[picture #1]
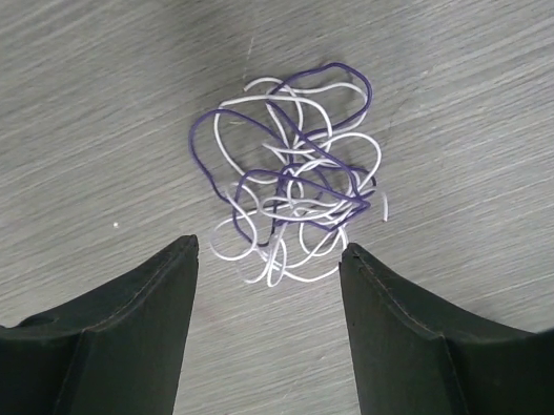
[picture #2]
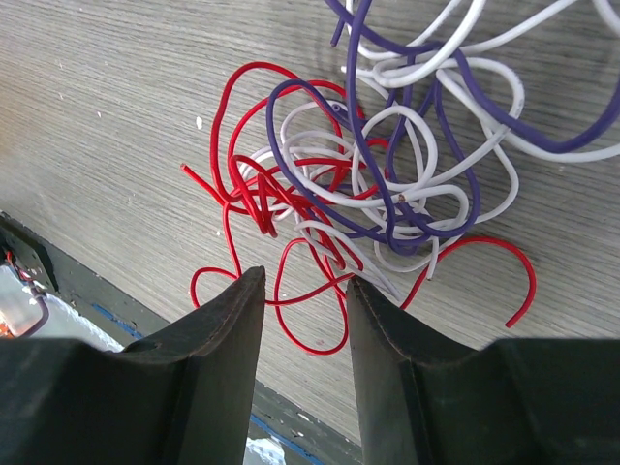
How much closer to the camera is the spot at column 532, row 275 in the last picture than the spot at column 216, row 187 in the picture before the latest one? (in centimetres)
11.1 centimetres.
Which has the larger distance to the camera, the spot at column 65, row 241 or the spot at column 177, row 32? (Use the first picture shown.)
The spot at column 65, row 241.
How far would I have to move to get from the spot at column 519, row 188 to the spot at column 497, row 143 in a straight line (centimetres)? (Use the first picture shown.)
~3.3 centimetres.
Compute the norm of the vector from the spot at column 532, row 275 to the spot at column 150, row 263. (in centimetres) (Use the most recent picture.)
~24.1 centimetres.
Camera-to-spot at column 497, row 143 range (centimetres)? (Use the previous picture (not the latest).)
~22.3 centimetres.
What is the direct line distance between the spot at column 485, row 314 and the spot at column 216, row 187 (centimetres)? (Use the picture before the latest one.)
~19.6 centimetres.
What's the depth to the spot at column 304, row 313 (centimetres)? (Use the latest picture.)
~20.3 centimetres.
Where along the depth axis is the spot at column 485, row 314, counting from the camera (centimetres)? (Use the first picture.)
~27.4 centimetres.
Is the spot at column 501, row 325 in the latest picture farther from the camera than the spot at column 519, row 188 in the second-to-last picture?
No.
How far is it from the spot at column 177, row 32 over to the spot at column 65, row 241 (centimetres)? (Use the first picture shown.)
~14.0 centimetres.
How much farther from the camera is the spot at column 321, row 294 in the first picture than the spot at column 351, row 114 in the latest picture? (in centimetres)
17.0 centimetres.
